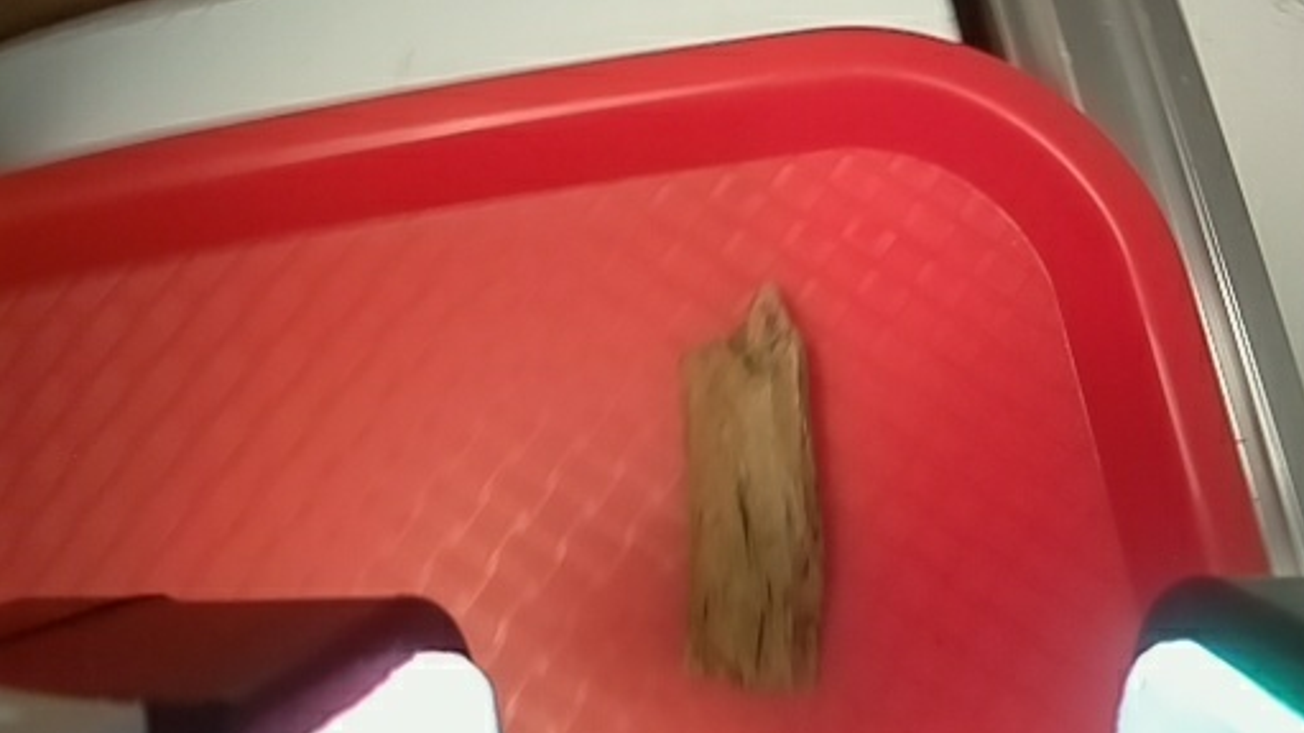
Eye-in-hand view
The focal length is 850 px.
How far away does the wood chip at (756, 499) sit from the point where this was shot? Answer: Maybe 13.4 cm.
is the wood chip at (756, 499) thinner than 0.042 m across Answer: yep
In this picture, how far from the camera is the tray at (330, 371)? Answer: It's about 14.7 cm away.
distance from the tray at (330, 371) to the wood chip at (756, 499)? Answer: Close to 7.9 cm.
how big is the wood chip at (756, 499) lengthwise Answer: Probably 6.2 cm.
